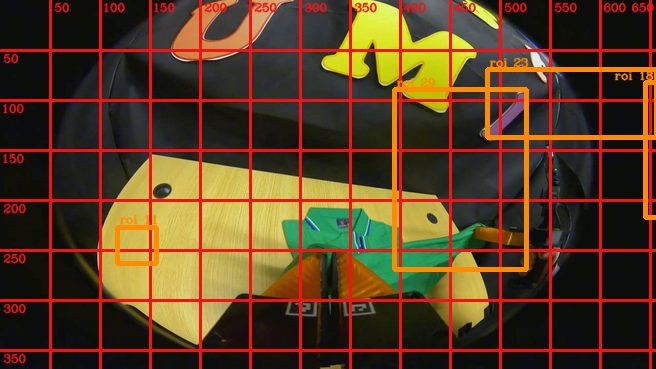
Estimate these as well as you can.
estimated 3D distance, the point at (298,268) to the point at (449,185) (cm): 66.6
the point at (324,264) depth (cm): 11.0
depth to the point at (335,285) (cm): 8.4
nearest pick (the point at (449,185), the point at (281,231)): point at (281,231)
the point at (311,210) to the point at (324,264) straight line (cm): 27.8
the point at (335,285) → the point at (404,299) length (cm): 4.4
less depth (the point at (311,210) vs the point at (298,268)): point at (298,268)
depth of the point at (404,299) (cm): 5.5
